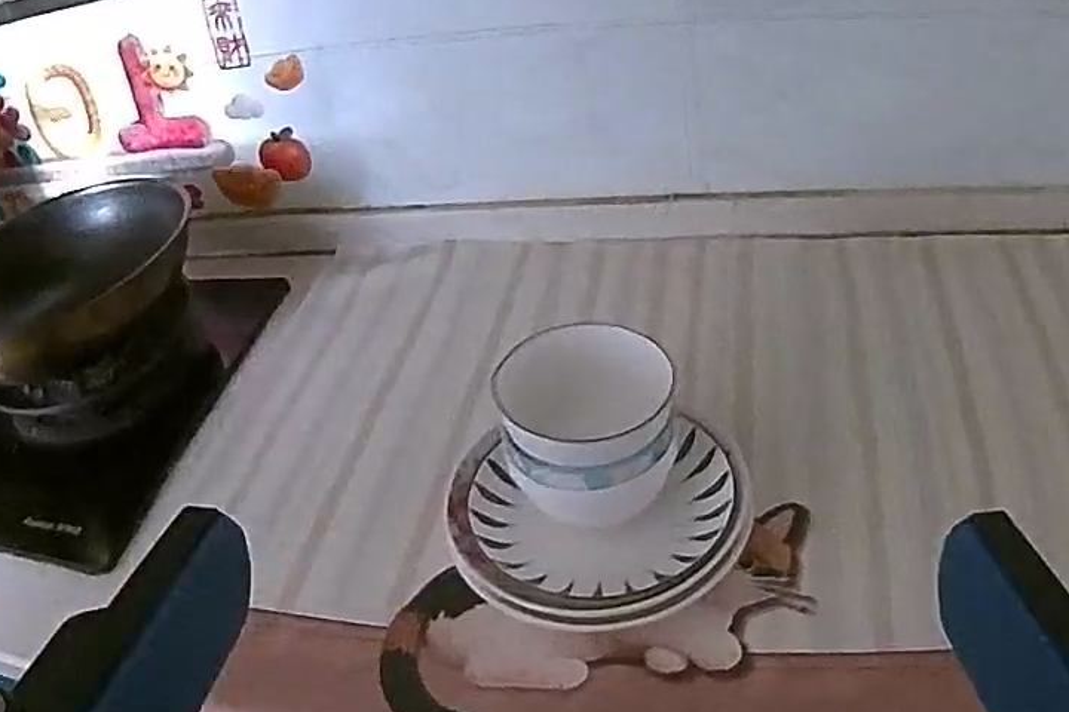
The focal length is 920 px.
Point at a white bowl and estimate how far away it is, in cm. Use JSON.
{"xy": [584, 392], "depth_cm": 57.8}
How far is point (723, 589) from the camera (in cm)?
58.5
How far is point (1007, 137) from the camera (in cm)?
83.6
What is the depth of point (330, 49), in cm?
88.6
